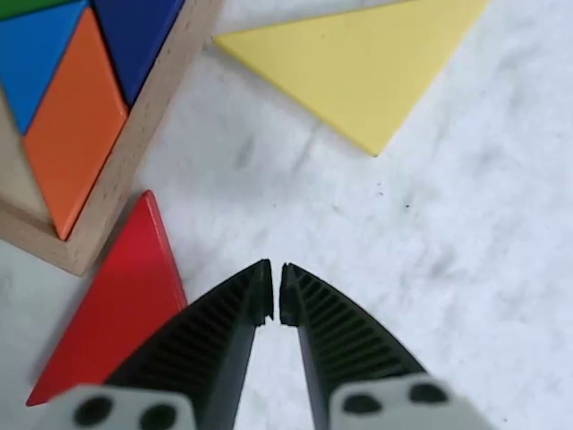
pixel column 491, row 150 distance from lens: 15 cm
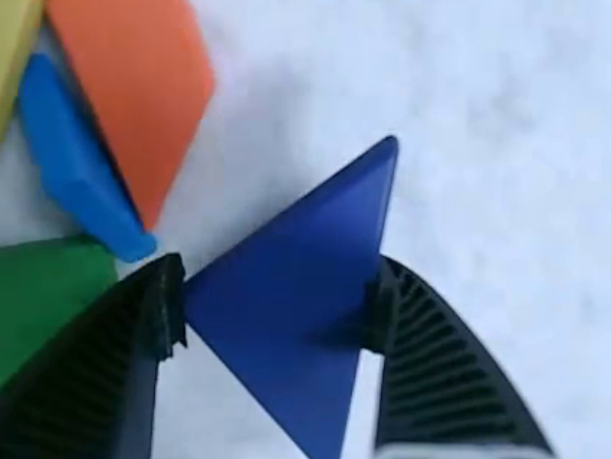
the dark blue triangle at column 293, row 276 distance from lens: 12 cm
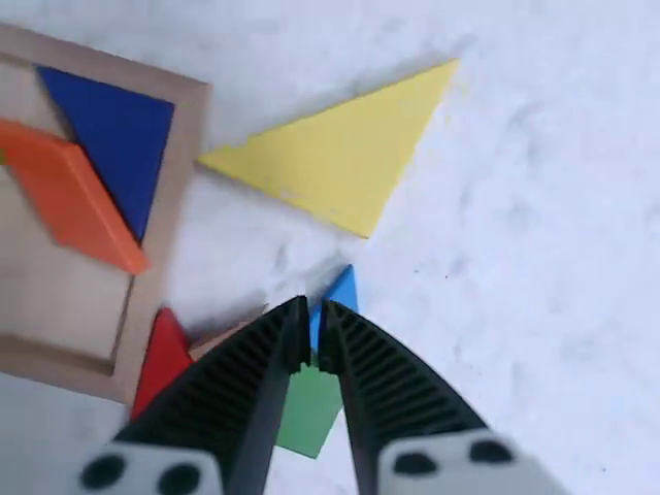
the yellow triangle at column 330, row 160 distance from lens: 17 cm
